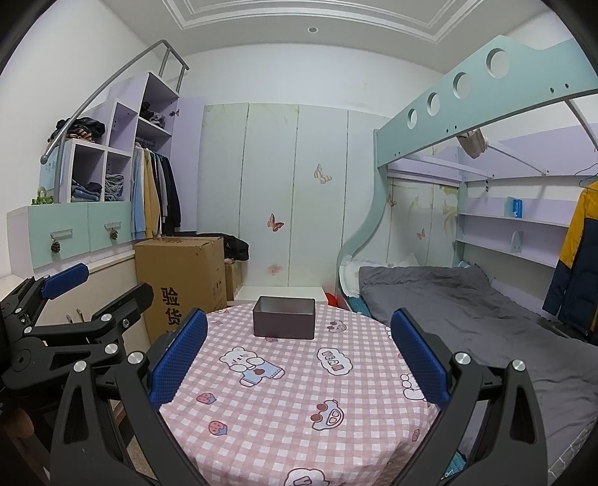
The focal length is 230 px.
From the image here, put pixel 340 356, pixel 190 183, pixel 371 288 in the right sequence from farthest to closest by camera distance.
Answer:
pixel 190 183 > pixel 371 288 > pixel 340 356

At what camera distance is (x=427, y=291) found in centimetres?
126.6

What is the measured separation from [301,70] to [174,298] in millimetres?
1940

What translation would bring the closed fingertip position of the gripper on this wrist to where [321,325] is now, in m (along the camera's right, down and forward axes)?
(0.060, 0.173, 0.435)

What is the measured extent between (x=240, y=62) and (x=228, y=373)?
2186mm

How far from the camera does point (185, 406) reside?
25.7 cm

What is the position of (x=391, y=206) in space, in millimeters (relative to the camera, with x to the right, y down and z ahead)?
(737, -293, 1719)

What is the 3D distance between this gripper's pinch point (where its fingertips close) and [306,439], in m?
0.24

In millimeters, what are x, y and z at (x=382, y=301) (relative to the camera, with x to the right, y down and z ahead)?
(460, 316, 1178)

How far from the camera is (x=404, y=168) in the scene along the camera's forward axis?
5.382 ft

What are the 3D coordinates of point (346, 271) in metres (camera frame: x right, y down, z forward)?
(0.356, 0.200, 1.668)

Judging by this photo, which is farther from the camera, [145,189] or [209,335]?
[145,189]

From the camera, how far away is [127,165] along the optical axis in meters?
1.04

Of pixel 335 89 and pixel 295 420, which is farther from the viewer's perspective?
pixel 335 89

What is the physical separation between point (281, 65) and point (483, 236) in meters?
2.20

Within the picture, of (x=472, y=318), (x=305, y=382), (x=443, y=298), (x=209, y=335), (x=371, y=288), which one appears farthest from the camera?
(x=371, y=288)

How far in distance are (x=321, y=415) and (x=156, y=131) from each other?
6.012 ft

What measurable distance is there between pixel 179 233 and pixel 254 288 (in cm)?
71.2

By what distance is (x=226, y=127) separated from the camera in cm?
159.1

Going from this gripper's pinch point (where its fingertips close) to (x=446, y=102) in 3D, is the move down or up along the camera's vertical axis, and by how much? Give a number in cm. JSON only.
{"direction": "up", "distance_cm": 63.9}

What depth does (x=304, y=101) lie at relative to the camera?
5.248 feet

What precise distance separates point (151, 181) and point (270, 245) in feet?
3.19

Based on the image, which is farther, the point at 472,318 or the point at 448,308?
the point at 448,308

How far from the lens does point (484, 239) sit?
1415 mm

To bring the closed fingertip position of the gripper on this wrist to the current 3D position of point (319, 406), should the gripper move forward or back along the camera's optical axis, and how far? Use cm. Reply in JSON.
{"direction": "forward", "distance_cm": 16.2}

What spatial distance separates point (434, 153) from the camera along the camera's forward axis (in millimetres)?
1678

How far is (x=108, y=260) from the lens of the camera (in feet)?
2.82
